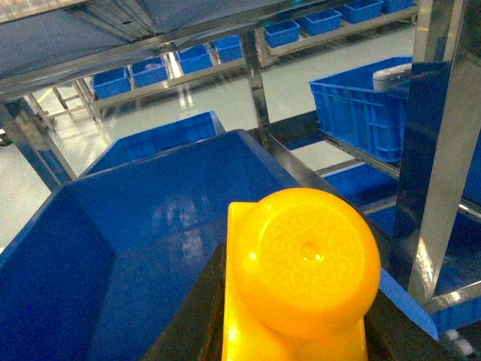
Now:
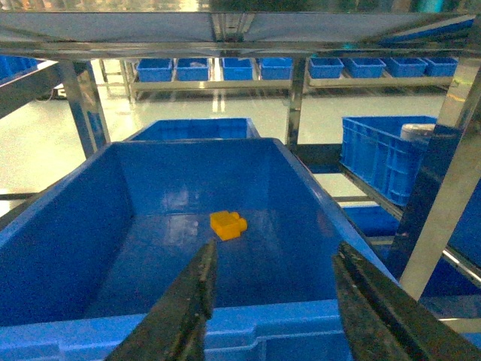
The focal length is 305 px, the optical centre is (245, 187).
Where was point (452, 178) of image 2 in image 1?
[448, 137]
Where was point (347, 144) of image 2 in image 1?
[321, 109]
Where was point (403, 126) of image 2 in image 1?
[374, 75]
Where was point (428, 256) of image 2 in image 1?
[439, 229]
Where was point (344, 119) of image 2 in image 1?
[311, 83]
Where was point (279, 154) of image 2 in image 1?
[246, 147]
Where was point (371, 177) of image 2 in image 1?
[354, 139]
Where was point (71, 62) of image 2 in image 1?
[2, 105]
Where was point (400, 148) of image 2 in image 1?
[377, 101]
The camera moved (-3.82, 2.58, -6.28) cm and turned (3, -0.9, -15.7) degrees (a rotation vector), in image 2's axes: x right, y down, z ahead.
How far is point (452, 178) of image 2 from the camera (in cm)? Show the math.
In image 1: (448, 137)
Lens distortion: small
Corrected for the turn = (448, 137) rotated by (-3, 0.9, 15.7) degrees = (458, 210)
Parallax in y = 210 − 178 = 32 px
Pixels from centre = 210 − 187 = 23 px
Depth = (focal length × move down − pixels from centre × move ahead) / parallax = (305 × 2.58 − 23 × (-6.28)) / 32 = (786.9 − (-144.44)) / 32 = 931.34 / 32 = 29.1 cm
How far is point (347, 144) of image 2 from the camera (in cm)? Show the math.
In image 1: (321, 109)
Lens distortion: small
Corrected for the turn = (321, 109) rotated by (-3, 0.9, 15.7) degrees = (341, 149)
Parallax in x = 341 − 347 = -6 px, too small to triangulate
Estimated depth ≈ 103.2 cm
